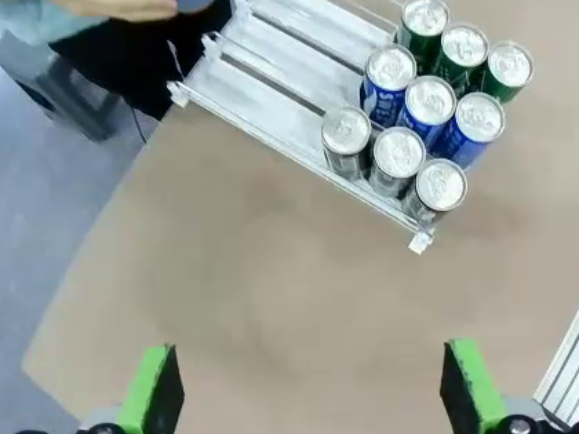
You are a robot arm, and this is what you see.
How wide should I open the fingers to get around the cans seen at (428, 117)? Answer: The cans seen at (428, 117) are approximately 0.046 m in width.
How far away from the viewer does the dispenser seen at (283, 19) sit? Answer: The distance from the camera to the dispenser seen at (283, 19) is 0.651 m.
Estimate the distance between the camera and the cans seen at (428, 117). Answer: The distance from the camera to the cans seen at (428, 117) comes out to 0.475 m.
